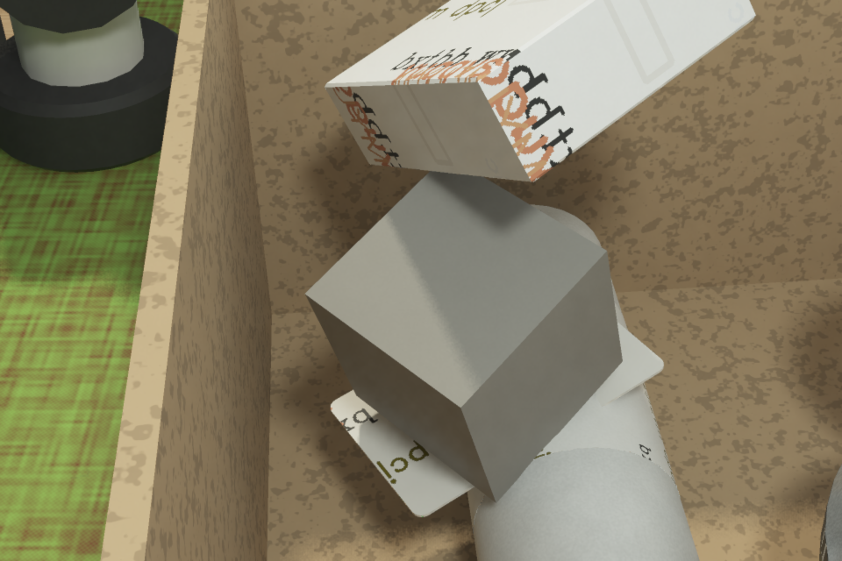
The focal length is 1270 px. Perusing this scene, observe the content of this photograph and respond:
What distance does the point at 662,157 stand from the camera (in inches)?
17.85

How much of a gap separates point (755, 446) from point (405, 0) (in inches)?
7.43

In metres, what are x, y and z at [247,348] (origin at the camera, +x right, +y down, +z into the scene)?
(-0.051, 0.020, 0.372)

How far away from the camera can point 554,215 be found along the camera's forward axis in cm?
43.3

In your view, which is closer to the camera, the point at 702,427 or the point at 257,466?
the point at 257,466

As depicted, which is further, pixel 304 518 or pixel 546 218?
pixel 304 518

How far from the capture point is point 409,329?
31.4 centimetres

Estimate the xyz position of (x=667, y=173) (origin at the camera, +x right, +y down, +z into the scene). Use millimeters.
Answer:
(89, -39, 458)

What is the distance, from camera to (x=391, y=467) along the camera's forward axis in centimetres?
35.7

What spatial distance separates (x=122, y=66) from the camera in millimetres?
565

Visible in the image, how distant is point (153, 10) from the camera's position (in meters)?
0.69

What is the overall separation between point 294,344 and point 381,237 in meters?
0.15

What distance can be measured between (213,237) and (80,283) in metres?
0.22

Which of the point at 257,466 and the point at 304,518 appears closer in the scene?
the point at 257,466

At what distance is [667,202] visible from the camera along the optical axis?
1.530ft

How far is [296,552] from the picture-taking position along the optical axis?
0.40 meters

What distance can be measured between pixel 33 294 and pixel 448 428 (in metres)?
0.24

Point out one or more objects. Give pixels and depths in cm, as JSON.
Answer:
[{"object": "box", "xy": [520, 79], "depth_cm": 28.3}]
